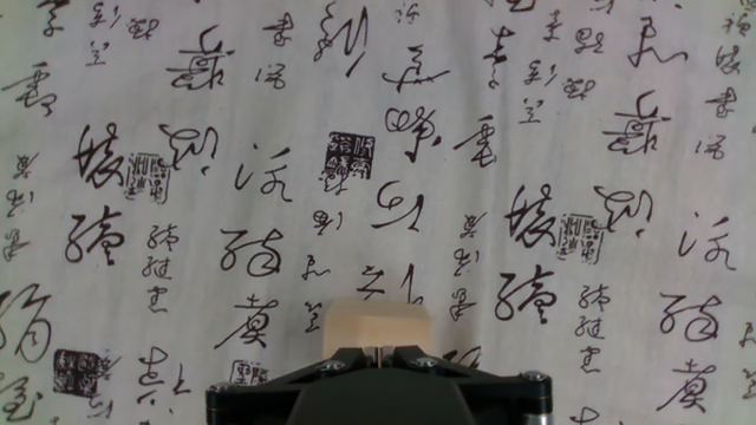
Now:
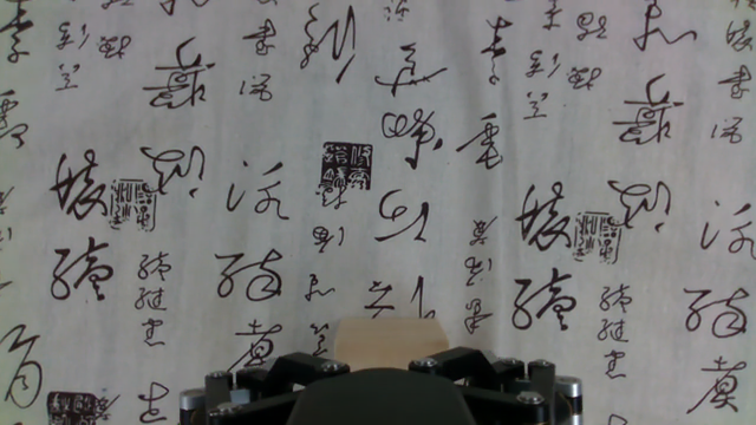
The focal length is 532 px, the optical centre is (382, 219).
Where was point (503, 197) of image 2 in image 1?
[494, 195]
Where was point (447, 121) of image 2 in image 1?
[446, 119]
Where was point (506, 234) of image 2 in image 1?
[494, 229]
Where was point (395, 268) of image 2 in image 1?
[388, 254]
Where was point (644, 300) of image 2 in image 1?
[621, 301]
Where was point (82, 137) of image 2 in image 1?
[105, 111]
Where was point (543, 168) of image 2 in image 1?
[534, 170]
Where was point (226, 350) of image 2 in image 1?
[224, 320]
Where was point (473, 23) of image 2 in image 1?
[478, 30]
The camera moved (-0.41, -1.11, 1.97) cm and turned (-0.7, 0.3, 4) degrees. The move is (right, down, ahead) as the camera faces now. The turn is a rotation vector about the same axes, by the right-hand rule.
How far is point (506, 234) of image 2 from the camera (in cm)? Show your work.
Match in image 1: (494, 229)
Lens distortion: small
Corrected for the turn = (494, 229) rotated by (0.7, -0.3, -4) degrees = (491, 215)
Disparity in y = 215 − 234 = -19 px
Pixels from centre = 215 − 219 = -4 px
Depth = (focal length × move down − pixels from centre × move ahead) / disparity = (532 × (-1.11) − (-4) × 1.97) / (-19) = (-590.52 − (-7.88)) / (-19) = -582.64 / (-19) = 30.7 cm
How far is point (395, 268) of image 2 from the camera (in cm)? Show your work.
Match in image 1: (388, 254)
Lens distortion: small
Corrected for the turn = (388, 254) rotated by (0.7, -0.3, -4) degrees = (387, 247)
Disparity in y = 247 − 268 = -21 px
Pixels from centre = 247 − 219 = 28 px
Depth = (focal length × move down − pixels from centre × move ahead) / disparity = (532 × (-1.11) − 28 × 1.97) / (-21) = (-590.52 − 55.16) / (-21) = -645.68 / (-21) = 30.7 cm
